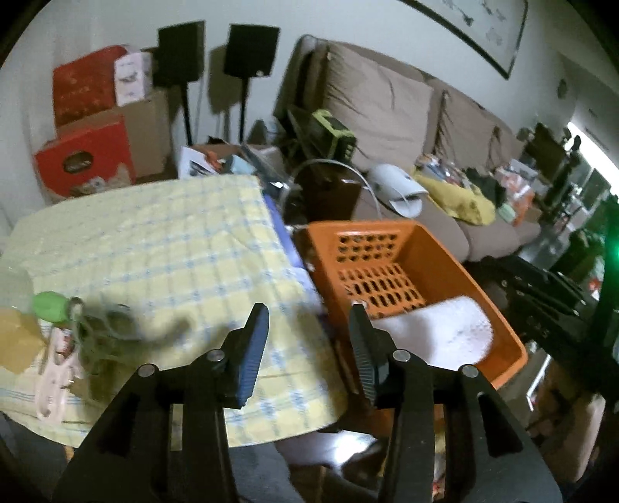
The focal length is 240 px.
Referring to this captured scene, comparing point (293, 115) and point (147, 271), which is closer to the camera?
point (147, 271)

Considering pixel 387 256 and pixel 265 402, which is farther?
pixel 387 256

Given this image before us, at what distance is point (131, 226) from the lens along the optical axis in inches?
11.06

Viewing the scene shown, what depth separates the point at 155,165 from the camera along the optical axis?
0.633 meters

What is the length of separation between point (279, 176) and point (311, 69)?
53.6cm

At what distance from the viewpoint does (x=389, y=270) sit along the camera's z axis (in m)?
0.444

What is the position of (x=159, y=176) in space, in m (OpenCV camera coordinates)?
(-0.485, -0.239, 0.651)

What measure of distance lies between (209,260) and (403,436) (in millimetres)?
277

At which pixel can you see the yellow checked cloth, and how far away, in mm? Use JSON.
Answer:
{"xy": [162, 247], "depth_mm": 273}

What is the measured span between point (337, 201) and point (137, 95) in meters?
0.673

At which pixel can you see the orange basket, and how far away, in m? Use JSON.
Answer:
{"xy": [441, 255], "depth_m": 0.375}

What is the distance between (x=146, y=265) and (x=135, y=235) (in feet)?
0.206

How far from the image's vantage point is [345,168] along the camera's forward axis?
52.0 centimetres

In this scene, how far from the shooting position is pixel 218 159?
0.699 metres

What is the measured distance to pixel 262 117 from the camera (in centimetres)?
100.0

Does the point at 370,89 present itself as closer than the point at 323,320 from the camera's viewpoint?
No

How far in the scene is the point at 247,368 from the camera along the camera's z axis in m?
0.077

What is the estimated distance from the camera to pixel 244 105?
0.833m

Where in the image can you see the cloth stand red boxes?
(83, 162)

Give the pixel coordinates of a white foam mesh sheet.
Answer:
[441, 332]

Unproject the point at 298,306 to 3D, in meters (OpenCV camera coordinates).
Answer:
(-0.010, 0.065, 0.262)
